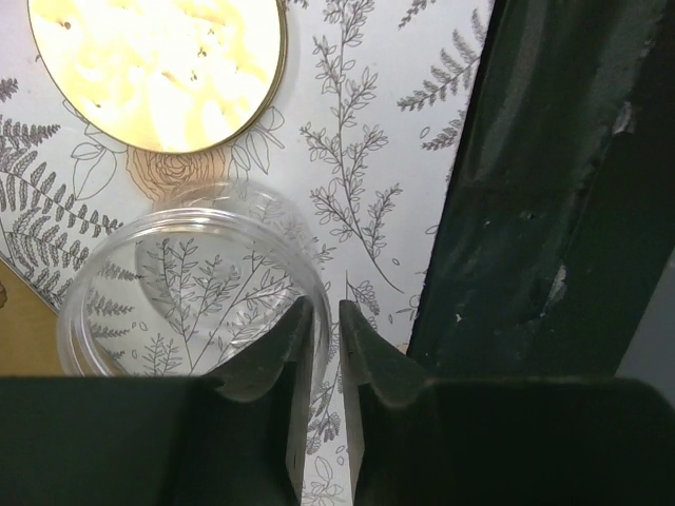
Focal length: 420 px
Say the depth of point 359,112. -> 165mm.
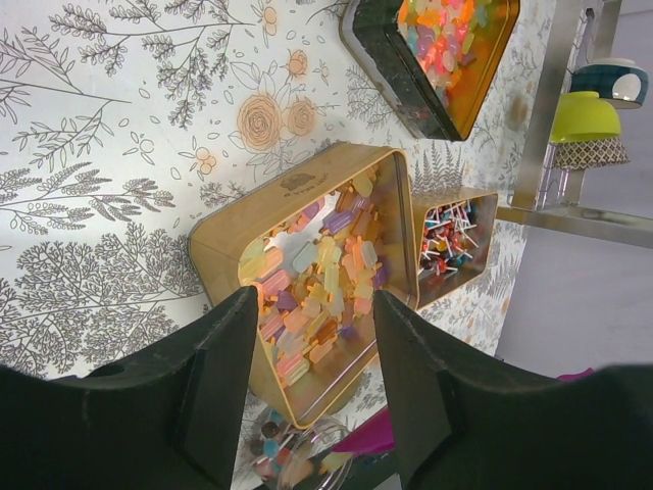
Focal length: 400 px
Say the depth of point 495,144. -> 595mm.
